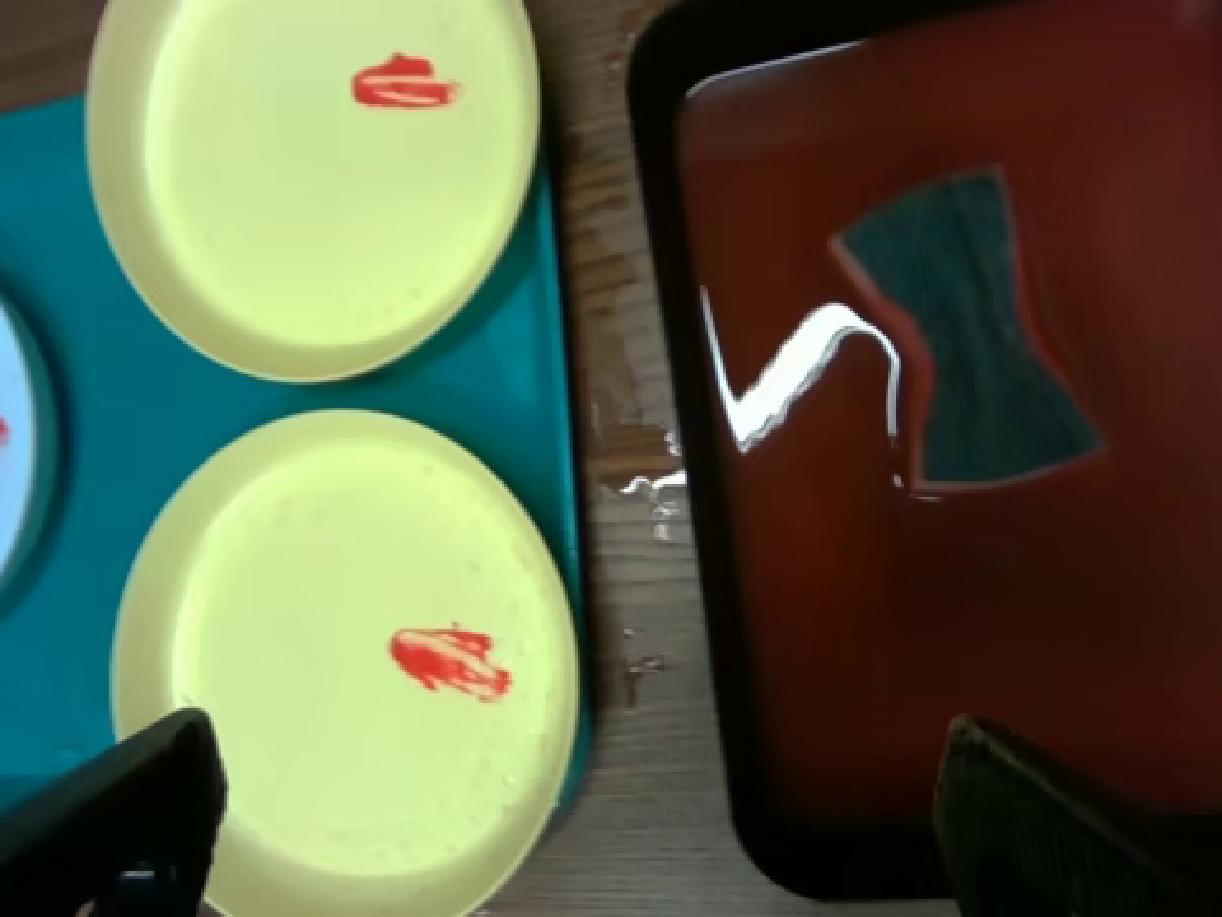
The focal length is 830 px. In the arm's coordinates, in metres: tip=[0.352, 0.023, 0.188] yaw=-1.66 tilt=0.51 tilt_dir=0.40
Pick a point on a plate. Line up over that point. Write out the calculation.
Plate: at (347, 615)
Where the gripper would land: (720, 567)
Error right in the image ≈ -0.136 m
Error up in the image ≈ -0.023 m
Image right, in the arm's axes = (cos(yaw), sin(yaw)) = (cos(-1.66), sin(-1.66)) = (-0.089, -0.996)
Image up, in the arm's axes = (-sin(yaw), cos(yaw)) = (0.996, -0.089)
Move = error right × image right + error up × image up = -0.136 × (-0.089, -0.996) + (-0.023) × (0.996, -0.089) = (-0.011, 0.138) m
Target = tip + move = (0.352, 0.023) + (-0.011, 0.138) = (0.341, 0.161) m
Distance to move = √((-0.011)² + 0.138²) = 0.138 m
Lined up already (within 0.02 m)? 0.138 ≥ 0.02, so no
